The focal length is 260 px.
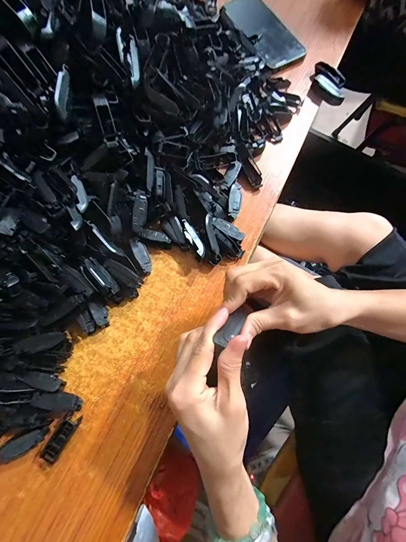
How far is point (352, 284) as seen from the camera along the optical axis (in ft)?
1.211

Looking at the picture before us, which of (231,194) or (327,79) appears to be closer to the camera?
(231,194)

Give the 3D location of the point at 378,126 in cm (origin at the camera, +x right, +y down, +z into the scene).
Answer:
(47.5, -38.9, 69.4)

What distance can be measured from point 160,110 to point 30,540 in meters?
0.468

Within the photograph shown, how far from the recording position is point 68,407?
0.873 ft

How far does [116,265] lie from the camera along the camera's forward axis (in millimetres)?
293

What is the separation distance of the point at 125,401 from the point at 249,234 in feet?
0.822

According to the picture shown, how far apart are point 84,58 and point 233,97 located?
196 millimetres

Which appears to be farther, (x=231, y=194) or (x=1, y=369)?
(x=231, y=194)

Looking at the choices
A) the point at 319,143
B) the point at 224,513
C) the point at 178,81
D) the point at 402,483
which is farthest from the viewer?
the point at 319,143

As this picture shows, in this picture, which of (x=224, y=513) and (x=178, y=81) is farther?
(x=178, y=81)

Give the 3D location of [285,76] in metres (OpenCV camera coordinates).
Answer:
(0.133, -0.313, 0.413)

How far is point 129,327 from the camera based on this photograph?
0.307 metres

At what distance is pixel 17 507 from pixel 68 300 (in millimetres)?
207

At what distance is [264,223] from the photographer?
0.348m

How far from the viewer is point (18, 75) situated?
24.7 centimetres

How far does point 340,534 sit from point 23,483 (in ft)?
1.188

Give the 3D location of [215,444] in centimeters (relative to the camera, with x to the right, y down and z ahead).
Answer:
(0.9, 12.7, 18.9)

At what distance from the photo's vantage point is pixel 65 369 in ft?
0.953

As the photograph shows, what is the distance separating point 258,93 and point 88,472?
529 mm

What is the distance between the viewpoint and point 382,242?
0.364 metres

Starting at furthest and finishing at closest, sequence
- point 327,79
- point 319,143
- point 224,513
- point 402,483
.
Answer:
point 319,143, point 327,79, point 402,483, point 224,513

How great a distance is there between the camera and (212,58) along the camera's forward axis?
1.156 ft
